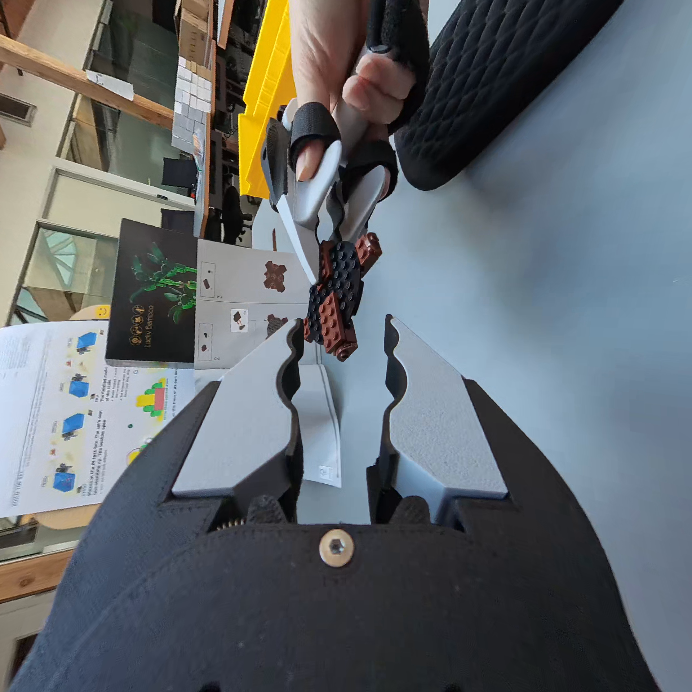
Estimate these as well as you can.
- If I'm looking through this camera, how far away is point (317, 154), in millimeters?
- Around 172 millimeters.
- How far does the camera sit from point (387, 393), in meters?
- Around 0.310 meters.
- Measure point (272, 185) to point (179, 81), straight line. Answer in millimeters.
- Around 3539 millimeters.
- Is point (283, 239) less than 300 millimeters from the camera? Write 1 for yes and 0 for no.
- 0
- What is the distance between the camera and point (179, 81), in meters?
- Around 2.555 meters.
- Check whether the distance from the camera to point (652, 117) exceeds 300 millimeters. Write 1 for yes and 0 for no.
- 0
